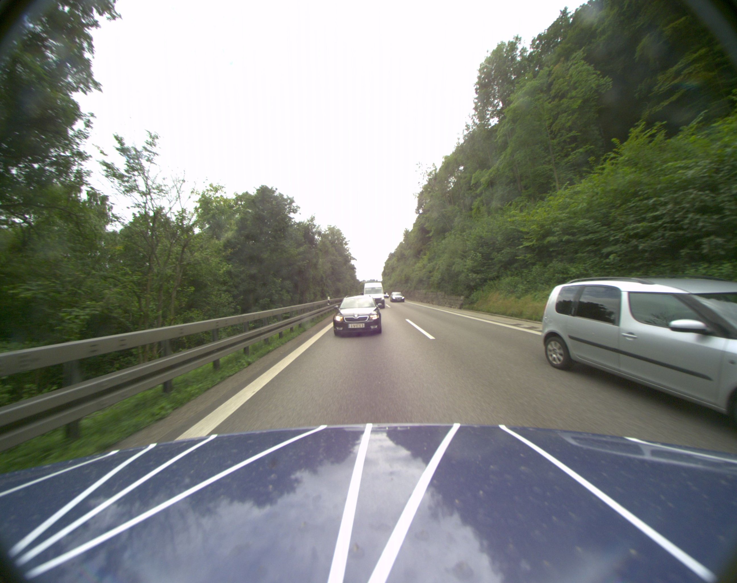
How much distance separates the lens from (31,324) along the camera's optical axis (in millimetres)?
8333

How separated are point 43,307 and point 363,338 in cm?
1053

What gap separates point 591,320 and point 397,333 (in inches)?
238

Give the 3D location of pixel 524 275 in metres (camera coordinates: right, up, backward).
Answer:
(9.35, 1.13, -15.63)

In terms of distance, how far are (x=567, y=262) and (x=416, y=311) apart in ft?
31.5

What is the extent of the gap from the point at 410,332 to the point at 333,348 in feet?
11.2

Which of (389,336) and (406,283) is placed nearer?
(389,336)

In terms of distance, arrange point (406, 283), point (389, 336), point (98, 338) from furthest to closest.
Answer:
1. point (406, 283)
2. point (98, 338)
3. point (389, 336)

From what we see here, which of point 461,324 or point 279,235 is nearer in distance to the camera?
point 461,324

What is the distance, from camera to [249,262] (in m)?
20.2

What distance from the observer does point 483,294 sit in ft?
58.0

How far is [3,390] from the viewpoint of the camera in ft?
7.18

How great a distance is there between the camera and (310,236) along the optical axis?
29.1 meters

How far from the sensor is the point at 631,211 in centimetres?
1137

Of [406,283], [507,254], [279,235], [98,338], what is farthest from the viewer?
[406,283]

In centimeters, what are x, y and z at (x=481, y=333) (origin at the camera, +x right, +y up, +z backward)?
(400, -141, -927)

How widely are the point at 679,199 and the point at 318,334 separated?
13.8 metres

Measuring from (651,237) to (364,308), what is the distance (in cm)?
1095

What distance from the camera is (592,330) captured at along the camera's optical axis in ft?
13.3

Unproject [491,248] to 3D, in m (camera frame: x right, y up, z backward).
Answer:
(8.78, 3.28, -18.75)

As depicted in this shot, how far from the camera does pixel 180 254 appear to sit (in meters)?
12.5

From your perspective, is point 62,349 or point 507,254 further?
point 507,254

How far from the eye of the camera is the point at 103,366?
303 cm
